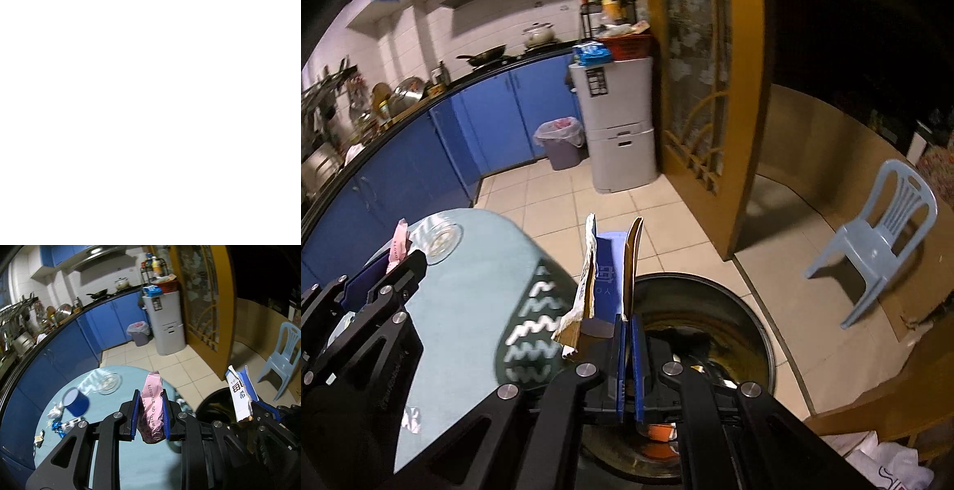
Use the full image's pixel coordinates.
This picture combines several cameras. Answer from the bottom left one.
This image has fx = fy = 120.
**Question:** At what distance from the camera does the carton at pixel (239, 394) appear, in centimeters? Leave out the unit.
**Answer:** 11.4

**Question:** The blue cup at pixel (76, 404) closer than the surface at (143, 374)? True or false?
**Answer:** true

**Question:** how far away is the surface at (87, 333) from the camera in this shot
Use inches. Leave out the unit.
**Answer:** 53.6

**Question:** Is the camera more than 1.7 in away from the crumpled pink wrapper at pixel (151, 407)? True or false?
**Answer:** true

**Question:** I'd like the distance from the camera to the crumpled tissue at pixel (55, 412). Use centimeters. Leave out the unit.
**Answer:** 25.2

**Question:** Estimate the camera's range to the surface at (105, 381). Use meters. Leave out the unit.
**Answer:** 0.349

